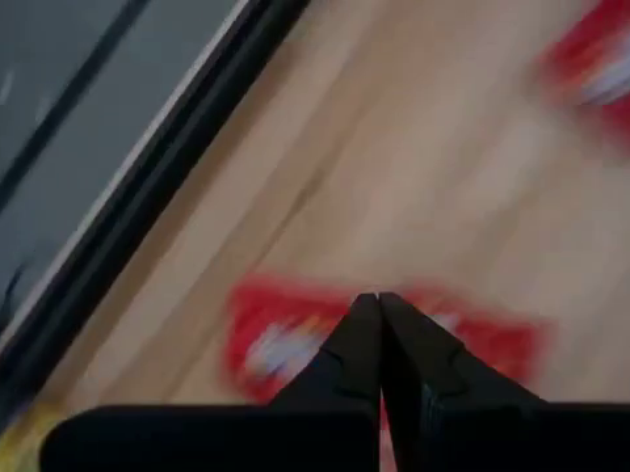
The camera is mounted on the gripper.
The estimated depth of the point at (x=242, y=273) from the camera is 0.226 meters.
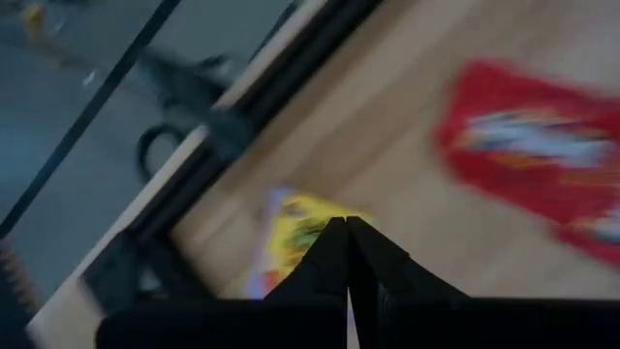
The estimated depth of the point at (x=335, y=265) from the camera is 0.071 meters.
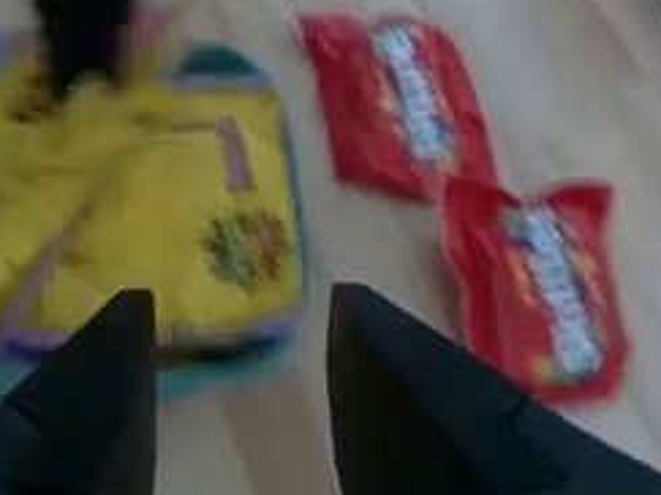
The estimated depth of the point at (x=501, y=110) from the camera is 0.376 meters.
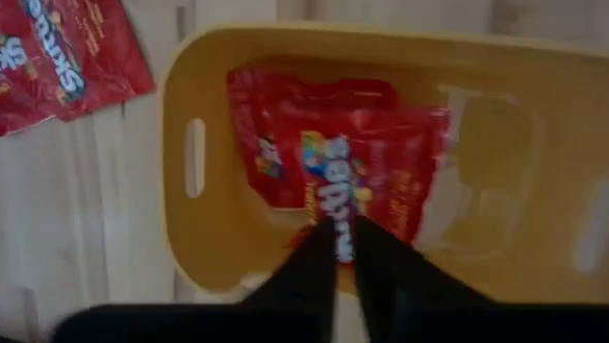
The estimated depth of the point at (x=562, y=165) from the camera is 0.141 meters.
